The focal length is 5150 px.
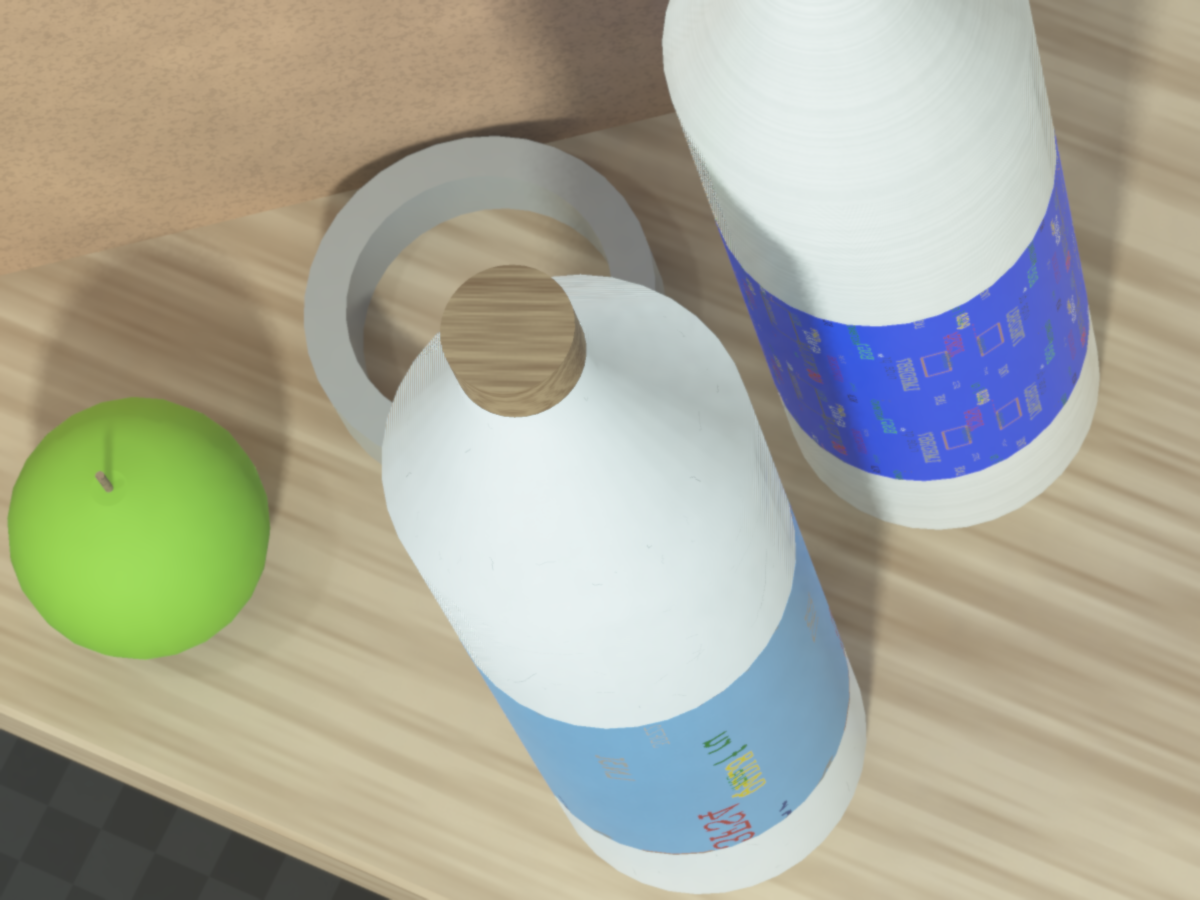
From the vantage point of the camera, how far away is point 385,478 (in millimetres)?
1200

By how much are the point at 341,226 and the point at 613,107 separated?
8.5 cm

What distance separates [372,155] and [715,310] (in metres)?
0.108

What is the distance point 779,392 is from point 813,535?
52mm

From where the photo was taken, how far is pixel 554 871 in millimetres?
1407

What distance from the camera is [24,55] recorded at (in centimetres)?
137.1

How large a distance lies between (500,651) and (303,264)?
29.2cm

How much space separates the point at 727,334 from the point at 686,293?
0.018 meters

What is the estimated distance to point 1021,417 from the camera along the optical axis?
136.5cm

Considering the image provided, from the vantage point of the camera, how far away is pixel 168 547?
1.391 meters

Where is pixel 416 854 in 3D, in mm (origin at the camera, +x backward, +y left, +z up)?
(-1415, 50, -111)

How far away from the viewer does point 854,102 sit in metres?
1.187

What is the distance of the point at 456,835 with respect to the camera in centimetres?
141.5

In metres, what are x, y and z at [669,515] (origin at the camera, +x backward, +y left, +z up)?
(-1.170, -0.016, -0.015)

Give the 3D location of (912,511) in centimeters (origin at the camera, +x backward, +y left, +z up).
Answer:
(-141.1, -8.6, -1.7)

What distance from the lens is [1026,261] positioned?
128.6 cm

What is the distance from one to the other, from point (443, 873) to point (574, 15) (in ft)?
0.780

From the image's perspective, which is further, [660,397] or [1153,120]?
[1153,120]

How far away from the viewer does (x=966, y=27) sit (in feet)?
3.916

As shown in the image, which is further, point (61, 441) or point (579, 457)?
point (61, 441)
